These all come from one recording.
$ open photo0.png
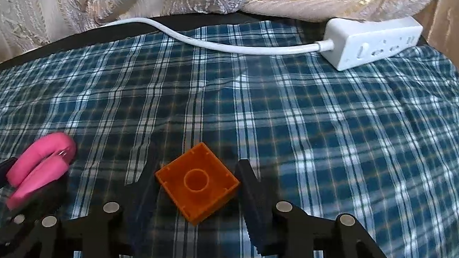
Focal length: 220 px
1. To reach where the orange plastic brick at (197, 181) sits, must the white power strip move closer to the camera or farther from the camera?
closer
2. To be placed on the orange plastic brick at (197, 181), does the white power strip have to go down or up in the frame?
down
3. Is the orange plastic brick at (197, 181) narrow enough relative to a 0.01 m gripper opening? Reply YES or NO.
NO
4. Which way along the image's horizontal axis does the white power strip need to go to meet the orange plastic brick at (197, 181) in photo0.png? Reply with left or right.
left
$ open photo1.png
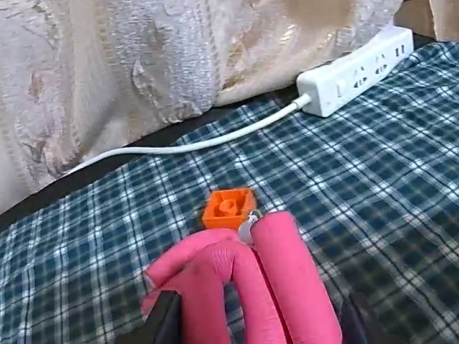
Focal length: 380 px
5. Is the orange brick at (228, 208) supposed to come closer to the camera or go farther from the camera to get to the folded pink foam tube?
closer
